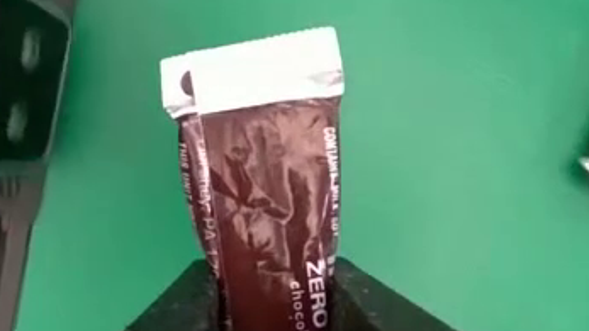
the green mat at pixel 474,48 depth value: 17.0 cm.
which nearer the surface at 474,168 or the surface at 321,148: The surface at 321,148.
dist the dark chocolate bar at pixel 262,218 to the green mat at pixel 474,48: 10.7 cm.
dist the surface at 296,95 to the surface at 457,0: 9.9 cm.
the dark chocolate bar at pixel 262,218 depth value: 8.9 cm.
